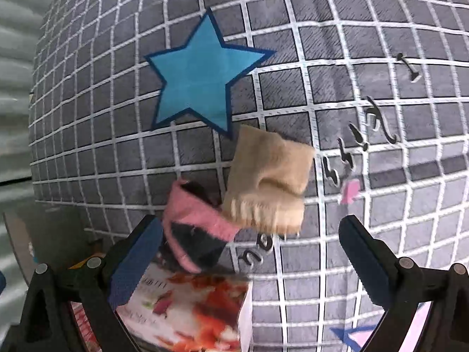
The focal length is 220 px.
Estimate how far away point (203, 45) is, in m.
0.187
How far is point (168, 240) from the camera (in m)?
0.154
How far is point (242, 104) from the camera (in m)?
0.184
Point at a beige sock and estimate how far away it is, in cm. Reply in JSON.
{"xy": [268, 178], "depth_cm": 13.7}
